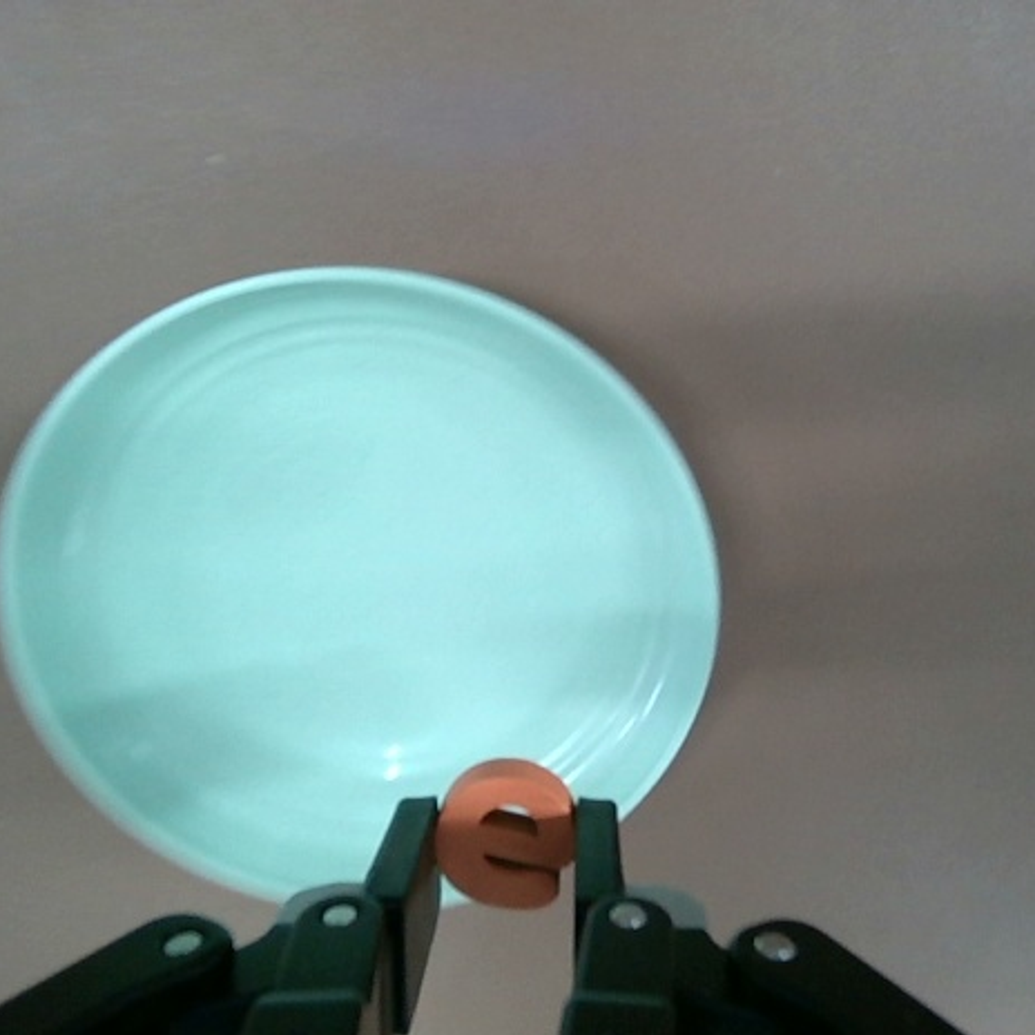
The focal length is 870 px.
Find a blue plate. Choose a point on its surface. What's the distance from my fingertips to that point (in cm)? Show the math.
Where the fingertips would meet: pixel (510, 853), depth ≈ 16.4 cm
Blue plate: pixel (351, 536), depth ≈ 25.4 cm
Forward = object depth − fingertip depth = 25.4 − 16.4 = 9.0 cm
Right of the fingertips ≈ -5.3 cm
Down from the fingertips ≈ -6.0 cm
Total distance = √(forward² + right² + down²) = √(9.0² + (-5.3)² + (-6.0)²) = 12.0 cm
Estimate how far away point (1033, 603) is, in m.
0.280
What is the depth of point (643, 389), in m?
0.248
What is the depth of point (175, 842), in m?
0.266
